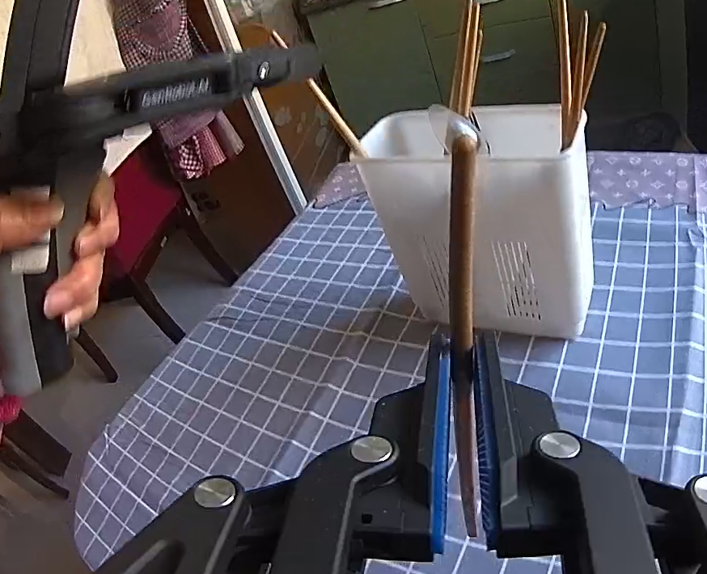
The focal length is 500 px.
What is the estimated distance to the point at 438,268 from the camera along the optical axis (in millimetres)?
349

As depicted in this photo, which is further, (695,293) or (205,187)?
(205,187)

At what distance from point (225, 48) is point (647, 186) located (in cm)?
113.1

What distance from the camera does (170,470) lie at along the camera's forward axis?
0.388 meters

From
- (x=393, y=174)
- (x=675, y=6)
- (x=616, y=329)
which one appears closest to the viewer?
(x=393, y=174)

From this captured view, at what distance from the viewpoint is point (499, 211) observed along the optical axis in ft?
0.920

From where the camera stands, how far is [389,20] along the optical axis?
1.610 meters

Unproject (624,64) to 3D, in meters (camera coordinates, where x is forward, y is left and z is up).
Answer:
(1.538, -0.998, 0.837)

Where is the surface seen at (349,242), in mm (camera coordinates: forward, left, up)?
(535, 5, 48)

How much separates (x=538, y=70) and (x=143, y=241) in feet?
4.920

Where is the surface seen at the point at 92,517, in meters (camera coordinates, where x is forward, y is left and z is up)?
(0.373, 0.245, -0.209)

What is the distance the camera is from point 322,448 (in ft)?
1.163

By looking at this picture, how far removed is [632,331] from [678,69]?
156.4 centimetres

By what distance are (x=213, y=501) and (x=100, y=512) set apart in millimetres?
405

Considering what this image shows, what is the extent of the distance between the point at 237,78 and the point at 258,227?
1.532m

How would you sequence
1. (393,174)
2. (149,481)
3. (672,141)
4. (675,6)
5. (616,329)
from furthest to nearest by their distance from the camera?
(672,141) > (675,6) > (149,481) > (616,329) > (393,174)

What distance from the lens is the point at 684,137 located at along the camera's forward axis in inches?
59.07

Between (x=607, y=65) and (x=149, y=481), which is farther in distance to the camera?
(x=607, y=65)

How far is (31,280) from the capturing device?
0.193m

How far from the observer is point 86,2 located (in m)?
1.039

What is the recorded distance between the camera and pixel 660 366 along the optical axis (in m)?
0.289

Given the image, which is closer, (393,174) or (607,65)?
(393,174)

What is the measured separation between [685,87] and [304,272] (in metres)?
1.557
